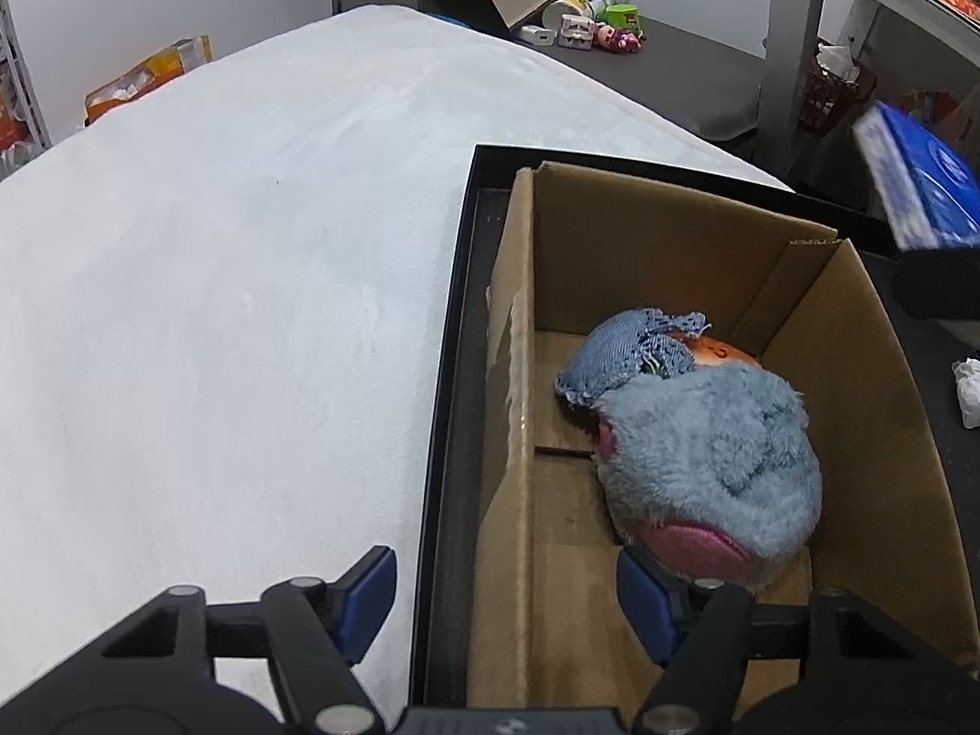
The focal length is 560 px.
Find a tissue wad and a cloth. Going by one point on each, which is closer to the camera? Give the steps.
Tissue wad: pixel (978, 393), depth: about 27.2 cm
Cloth: pixel (617, 360), depth: about 21.6 cm
Comparison: 21.6 < 27.2
Closer to the camera: cloth
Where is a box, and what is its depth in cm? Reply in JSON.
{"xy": [891, 404], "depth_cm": 17.7}
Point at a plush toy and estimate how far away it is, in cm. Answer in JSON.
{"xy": [711, 464], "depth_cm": 17.2}
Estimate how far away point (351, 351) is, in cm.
26.5
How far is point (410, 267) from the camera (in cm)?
29.9
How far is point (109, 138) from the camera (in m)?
0.38
